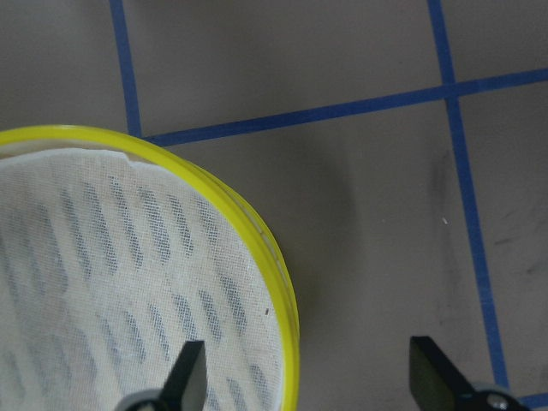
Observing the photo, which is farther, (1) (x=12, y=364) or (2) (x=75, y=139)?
(1) (x=12, y=364)

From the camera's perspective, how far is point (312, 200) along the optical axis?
0.979 ft

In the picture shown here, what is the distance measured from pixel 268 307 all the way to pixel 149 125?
0.180 metres

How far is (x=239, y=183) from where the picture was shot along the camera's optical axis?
11.82 inches

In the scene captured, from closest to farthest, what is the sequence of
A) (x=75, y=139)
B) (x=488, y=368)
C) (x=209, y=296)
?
(x=75, y=139), (x=209, y=296), (x=488, y=368)

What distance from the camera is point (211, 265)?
0.207 metres

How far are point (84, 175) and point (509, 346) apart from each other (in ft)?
1.012

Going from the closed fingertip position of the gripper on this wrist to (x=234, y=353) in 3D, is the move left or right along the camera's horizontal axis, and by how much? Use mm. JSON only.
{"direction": "left", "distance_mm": 34}

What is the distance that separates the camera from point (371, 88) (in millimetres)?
301

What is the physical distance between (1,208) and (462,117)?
0.306 meters

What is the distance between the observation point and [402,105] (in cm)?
30.0

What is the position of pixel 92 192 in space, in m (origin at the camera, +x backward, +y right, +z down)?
(-0.205, -0.097, -0.005)

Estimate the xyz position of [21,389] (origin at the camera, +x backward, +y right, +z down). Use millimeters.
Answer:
(-209, -137, 99)

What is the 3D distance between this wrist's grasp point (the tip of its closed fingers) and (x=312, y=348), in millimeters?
144

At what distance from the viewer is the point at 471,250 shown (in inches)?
11.60

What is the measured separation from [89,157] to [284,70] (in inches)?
6.45

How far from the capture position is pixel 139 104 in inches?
11.97

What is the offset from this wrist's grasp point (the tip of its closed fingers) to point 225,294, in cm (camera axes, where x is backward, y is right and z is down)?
(-4.7, -3.9, -1.2)

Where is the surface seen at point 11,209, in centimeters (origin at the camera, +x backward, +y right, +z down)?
(-20.7, -14.1, 0.3)

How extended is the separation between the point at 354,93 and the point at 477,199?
122 mm

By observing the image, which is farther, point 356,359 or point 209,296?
point 356,359

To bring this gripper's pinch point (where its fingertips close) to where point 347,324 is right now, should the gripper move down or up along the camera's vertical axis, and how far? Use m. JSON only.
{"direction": "down", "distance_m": 0.030}

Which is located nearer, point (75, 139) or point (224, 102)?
point (75, 139)

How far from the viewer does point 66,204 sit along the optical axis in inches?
8.16

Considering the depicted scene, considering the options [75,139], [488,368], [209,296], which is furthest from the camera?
[488,368]

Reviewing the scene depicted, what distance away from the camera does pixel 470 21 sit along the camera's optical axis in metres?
0.300

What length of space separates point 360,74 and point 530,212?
16.5 cm
